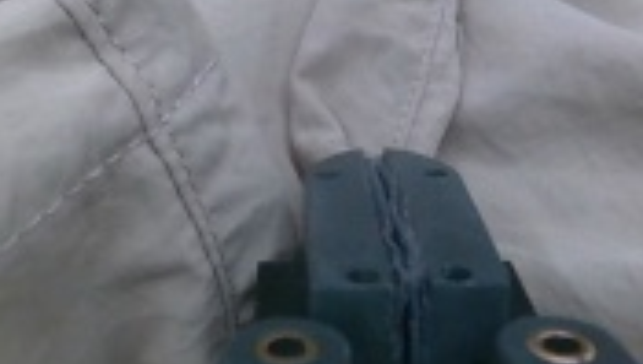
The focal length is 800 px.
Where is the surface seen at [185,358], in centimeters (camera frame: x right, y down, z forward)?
(-1.8, 2.3, 10.3)

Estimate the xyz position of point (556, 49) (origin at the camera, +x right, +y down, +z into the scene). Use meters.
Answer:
(0.036, -0.020, 0.124)

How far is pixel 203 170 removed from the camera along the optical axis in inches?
4.43

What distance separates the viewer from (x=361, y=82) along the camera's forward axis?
123 millimetres

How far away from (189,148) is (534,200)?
0.163 feet

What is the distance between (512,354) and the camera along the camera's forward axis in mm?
71

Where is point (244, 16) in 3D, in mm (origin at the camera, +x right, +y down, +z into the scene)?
(-13, -28, 135)

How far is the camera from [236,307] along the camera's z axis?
107mm

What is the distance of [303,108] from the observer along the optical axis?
12.0 cm

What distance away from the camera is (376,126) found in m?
0.12

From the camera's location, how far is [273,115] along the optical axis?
12.5cm

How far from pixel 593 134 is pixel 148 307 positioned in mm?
68

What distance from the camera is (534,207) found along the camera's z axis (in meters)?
0.11

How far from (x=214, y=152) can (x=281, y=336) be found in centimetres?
4.8

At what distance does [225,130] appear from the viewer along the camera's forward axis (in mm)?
117
